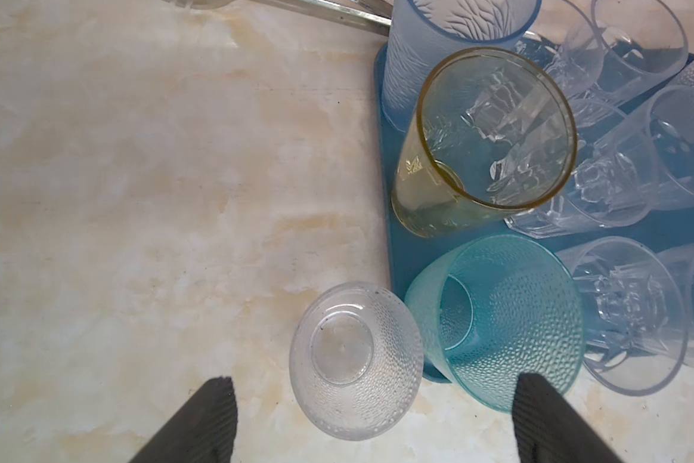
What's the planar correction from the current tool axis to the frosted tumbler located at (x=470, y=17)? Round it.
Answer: In gripper coordinates, pointing the fingers straight at the frosted tumbler located at (x=470, y=17) calls for a shift of 0.07 metres right and 0.05 metres up.
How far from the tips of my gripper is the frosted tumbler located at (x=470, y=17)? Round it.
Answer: The distance separating the frosted tumbler located at (x=470, y=17) from the fingertips is 0.26 metres.
